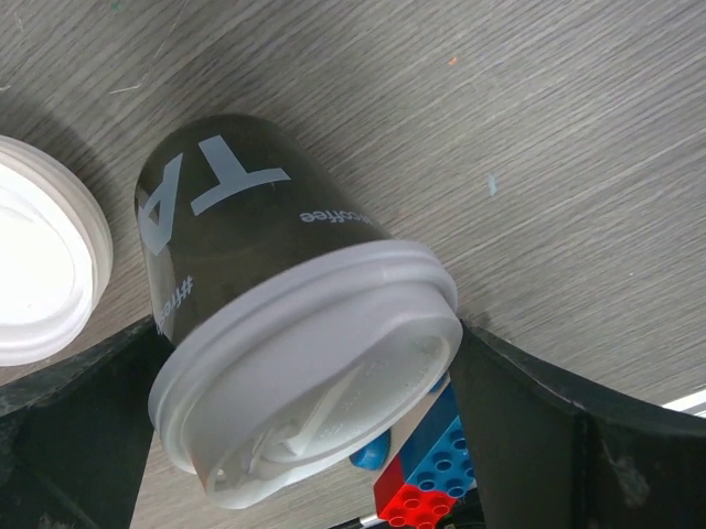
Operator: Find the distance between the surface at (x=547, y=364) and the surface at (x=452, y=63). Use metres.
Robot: 0.121 metres
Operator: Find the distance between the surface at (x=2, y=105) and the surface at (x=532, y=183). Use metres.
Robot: 0.214 metres
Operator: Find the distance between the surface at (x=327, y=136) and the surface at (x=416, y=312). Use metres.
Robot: 0.106 metres
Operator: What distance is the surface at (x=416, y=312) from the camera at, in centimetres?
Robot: 10.7 centimetres
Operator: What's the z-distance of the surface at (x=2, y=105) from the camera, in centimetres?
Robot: 17.2 centimetres
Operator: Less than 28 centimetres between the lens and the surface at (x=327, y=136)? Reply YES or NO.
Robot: YES
